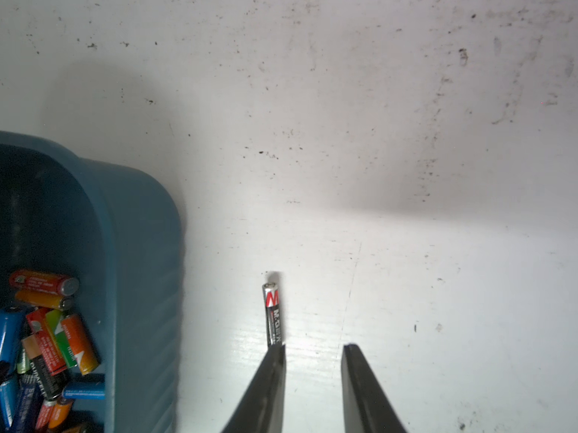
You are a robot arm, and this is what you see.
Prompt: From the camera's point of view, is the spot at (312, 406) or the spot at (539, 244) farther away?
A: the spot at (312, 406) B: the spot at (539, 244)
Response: A

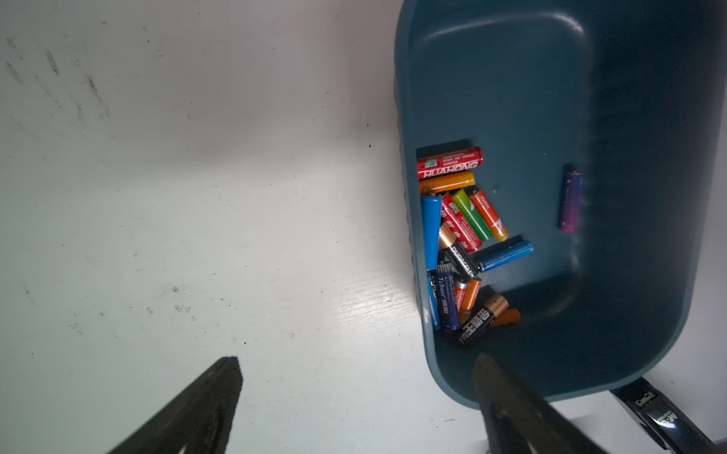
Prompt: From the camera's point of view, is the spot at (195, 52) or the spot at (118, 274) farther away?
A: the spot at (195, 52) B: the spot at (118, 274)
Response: B

